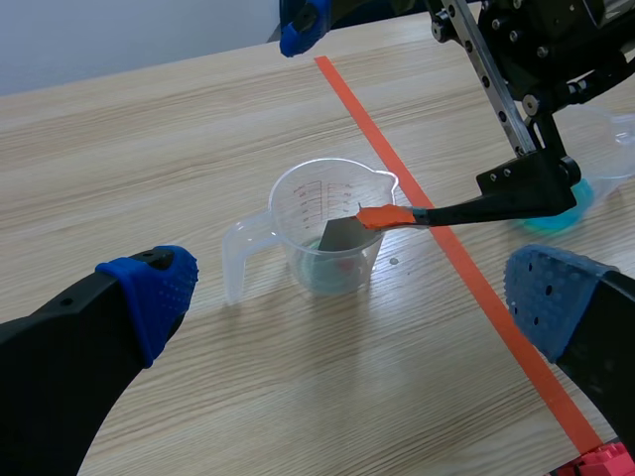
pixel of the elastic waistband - No elastic waistband visible.
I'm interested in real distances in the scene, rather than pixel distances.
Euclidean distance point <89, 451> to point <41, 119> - 0.41 meters.
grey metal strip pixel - <342, 236>
